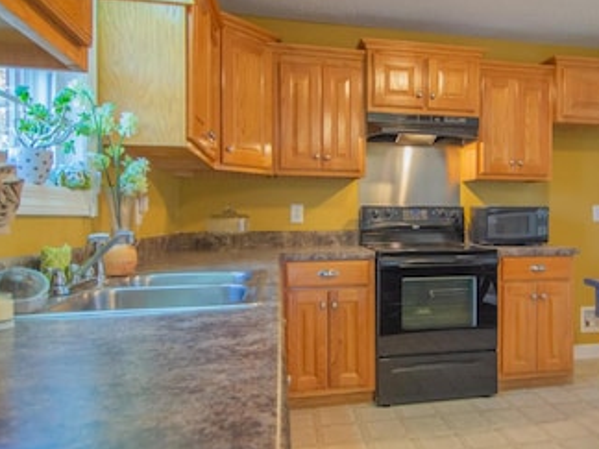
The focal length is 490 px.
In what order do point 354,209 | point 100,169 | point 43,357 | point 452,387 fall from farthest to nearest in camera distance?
point 354,209 > point 452,387 > point 100,169 > point 43,357

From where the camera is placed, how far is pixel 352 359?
9.11 feet

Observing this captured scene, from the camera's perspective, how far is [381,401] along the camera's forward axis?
8.90 feet

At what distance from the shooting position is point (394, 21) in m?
3.08

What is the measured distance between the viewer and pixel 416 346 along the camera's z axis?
2.72 m

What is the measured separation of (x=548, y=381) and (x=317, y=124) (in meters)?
2.15

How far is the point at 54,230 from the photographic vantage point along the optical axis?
1.74 meters

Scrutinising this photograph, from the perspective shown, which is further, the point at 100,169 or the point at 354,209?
the point at 354,209

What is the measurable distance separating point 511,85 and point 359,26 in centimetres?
110

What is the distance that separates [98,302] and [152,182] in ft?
3.91

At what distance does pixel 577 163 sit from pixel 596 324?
1.22m

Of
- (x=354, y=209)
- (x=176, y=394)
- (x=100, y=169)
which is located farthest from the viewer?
(x=354, y=209)

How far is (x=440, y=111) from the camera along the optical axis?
2.94 metres

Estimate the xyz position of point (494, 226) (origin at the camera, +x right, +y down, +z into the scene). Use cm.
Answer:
(126, 1, 293)

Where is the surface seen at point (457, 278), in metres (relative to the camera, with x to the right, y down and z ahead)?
(0.93, 0.31, 2.71)

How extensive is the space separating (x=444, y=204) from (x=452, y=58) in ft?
3.26

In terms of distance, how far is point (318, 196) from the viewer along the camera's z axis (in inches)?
131

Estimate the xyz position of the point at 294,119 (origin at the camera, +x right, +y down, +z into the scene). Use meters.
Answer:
(0.00, -0.65, 3.02)

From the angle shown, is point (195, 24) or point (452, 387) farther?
point (452, 387)

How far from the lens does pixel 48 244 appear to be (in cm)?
171

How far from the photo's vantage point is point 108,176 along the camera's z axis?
81.9 inches

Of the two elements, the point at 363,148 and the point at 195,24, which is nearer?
the point at 195,24

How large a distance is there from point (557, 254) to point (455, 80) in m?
1.27
